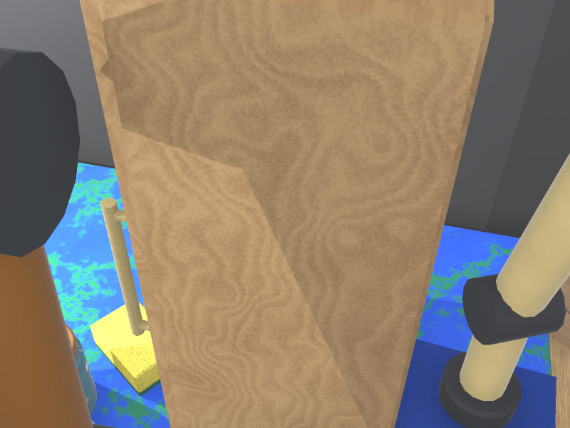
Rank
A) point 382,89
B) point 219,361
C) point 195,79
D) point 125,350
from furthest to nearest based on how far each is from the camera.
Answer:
point 125,350, point 219,361, point 195,79, point 382,89

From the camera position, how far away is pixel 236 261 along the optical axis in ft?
1.278

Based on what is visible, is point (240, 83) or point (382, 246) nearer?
point (240, 83)

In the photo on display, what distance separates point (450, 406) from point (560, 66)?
40.6 cm

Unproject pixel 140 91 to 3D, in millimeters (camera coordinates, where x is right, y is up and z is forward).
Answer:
(-74, 63, 323)

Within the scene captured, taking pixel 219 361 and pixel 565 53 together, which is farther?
pixel 565 53

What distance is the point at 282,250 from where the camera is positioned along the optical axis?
0.373 metres

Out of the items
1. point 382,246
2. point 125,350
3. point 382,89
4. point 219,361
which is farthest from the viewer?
point 125,350

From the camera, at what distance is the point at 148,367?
67.4 cm

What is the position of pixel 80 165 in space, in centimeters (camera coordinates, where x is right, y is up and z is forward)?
(-32.2, 7.6, 99.3)

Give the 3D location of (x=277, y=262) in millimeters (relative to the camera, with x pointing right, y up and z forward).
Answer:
(-5, -30, 381)

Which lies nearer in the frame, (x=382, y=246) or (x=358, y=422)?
(x=382, y=246)

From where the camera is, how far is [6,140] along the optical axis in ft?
0.881

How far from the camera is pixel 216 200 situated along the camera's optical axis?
1.181 feet

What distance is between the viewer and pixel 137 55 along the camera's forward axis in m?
0.309

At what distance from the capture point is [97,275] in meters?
0.820

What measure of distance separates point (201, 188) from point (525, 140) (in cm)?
57.5

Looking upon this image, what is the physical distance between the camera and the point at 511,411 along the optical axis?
0.644m

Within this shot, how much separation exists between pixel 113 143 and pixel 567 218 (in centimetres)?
31.7

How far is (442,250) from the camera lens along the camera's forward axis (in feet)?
2.830

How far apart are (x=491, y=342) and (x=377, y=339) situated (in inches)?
8.05

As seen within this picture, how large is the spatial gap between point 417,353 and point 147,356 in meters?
0.309

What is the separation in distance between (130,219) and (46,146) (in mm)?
106
